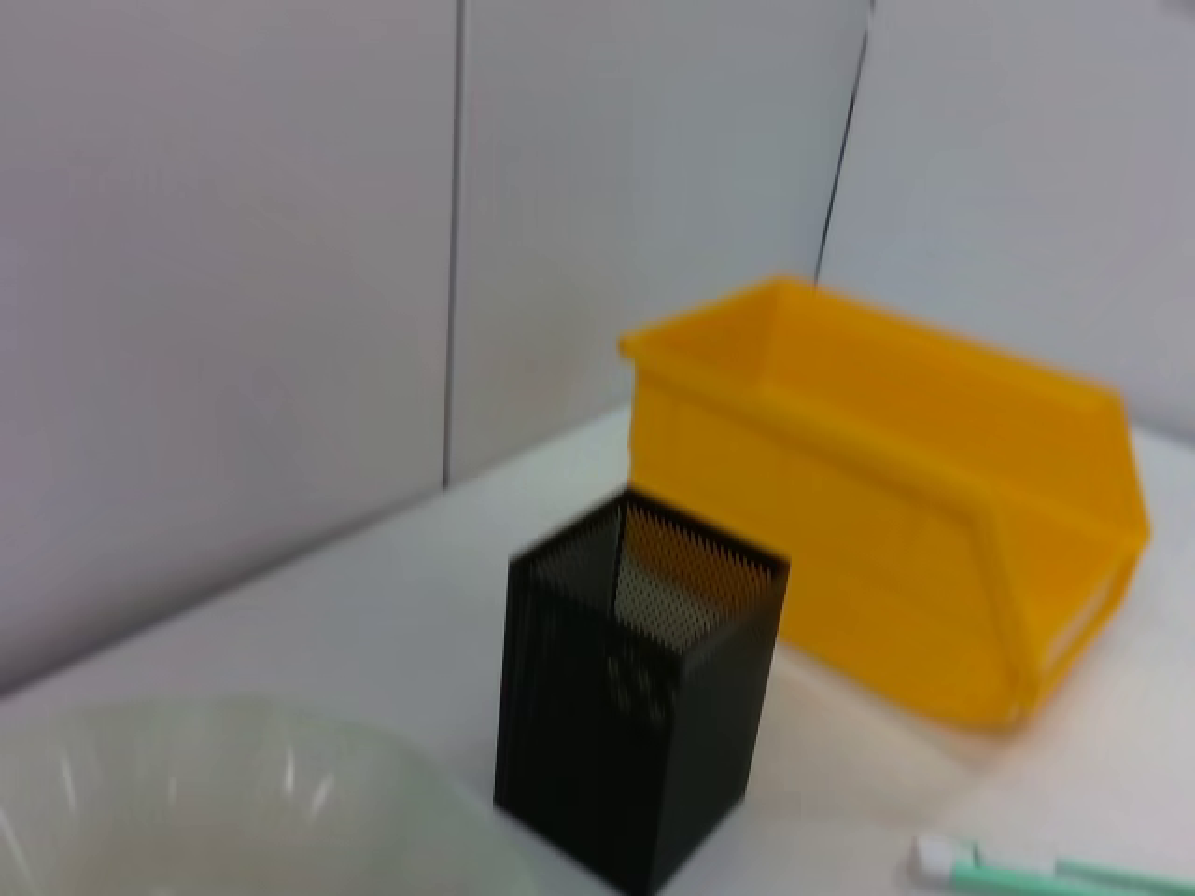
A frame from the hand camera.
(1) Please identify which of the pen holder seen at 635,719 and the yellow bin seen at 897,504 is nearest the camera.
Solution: The pen holder
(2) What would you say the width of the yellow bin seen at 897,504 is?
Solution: 251 mm
